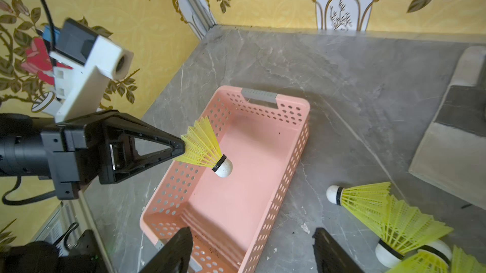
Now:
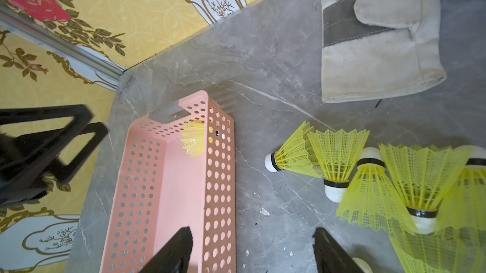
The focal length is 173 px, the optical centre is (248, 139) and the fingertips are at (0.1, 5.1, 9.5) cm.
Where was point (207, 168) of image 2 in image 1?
[285, 172]
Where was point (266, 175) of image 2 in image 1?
[320, 199]
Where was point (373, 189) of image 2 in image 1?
out of view
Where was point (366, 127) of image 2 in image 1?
[443, 220]
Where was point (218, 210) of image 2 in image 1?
[274, 206]
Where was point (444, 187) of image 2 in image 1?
out of view
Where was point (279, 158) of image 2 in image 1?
[346, 196]
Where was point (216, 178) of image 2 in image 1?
[285, 182]
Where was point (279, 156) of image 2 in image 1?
[347, 195]
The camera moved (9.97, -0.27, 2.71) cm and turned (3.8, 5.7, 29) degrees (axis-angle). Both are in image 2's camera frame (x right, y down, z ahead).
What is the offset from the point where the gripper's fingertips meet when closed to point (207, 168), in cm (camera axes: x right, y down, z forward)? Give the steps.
Match in image 1: (285, 172)
Lens distortion: small
Without the rotation = (285, 172) rotated by (-3.8, -5.7, -29) degrees = (282, 165)
Disparity in x = 282 − 207 = 75 px
Pixels from centre = 282 − 248 = 34 px
Depth = (focal length × move right − pixels from centre × move ahead) / disparity = (173 × 9.97 − 34 × 2.71) / 75 = (1724.81 − 92.14) / 75 = 1632.67 / 75 = 21.8 cm
Right of the camera ≈ -5.1 cm
Down from the camera ≈ 3.4 cm
From the fingertips = (right, down, depth) − fingertips = (-5.1, 3.4, 21.8) − (0.1, 5.1, 9.5) = (-5.2, -1.7, 12.3) cm
Between the fingers? no
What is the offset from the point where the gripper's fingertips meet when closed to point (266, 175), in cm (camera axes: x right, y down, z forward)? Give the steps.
Match in image 1: (320, 199)
Lens distortion: small
Without the rotation = (320, 199) rotated by (-3.8, -5.7, -29) degrees = (324, 171)
Disparity in x = 324 − 266 = 58 px
Pixels from centre = 324 − 248 = 76 px
Depth = (focal length × move right − pixels from centre × move ahead) / disparity = (173 × 9.97 − 76 × 2.71) / 58 = (1724.81 − 205.96) / 58 = 1518.85 / 58 = 26.2 cm
Right of the camera ≈ 2.7 cm
Down from the camera ≈ 5.1 cm
From the fingertips = (right, down, depth) − fingertips = (2.7, 5.1, 26.2) − (0.1, 5.1, 9.5) = (2.6, 0.0, 16.7) cm
Between the fingers? no
